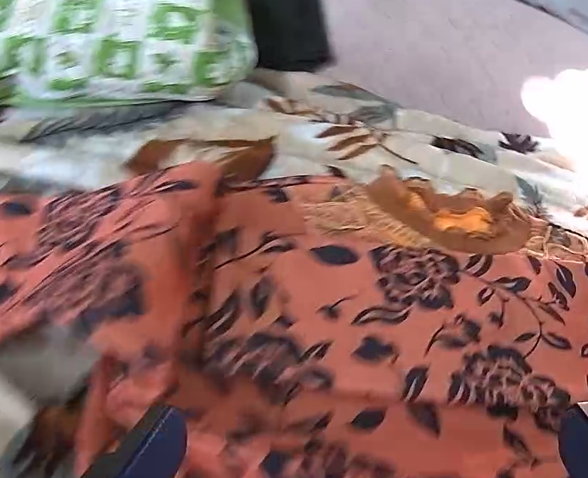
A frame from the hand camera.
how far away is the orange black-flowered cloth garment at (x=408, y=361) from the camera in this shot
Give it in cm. 24.8 centimeters
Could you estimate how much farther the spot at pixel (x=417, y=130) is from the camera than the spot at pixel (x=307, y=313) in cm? 25.8 centimeters
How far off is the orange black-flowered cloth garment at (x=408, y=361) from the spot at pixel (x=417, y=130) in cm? 35.6 centimeters
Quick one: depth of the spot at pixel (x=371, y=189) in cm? 38.5 centimeters
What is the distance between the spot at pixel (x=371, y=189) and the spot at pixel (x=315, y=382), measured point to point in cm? 20.2 centimeters
